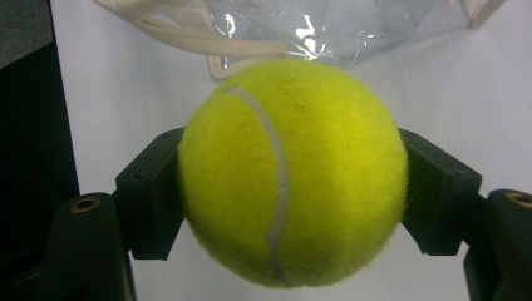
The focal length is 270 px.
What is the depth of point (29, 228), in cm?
34.2
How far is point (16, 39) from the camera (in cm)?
98.3
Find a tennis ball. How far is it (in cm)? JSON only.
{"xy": [292, 154], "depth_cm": 6.6}
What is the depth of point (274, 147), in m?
0.07
